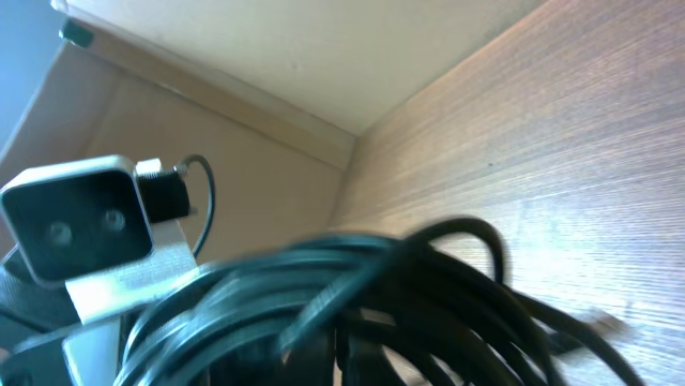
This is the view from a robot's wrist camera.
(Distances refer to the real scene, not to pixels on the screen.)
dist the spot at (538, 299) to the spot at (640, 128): 16 centimetres
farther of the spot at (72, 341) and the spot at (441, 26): The spot at (441, 26)
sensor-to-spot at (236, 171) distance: 88 centimetres
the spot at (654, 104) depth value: 27 centimetres
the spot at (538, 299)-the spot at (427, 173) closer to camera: The spot at (538, 299)
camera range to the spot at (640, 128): 27 centimetres
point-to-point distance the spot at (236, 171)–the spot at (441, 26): 58 centimetres
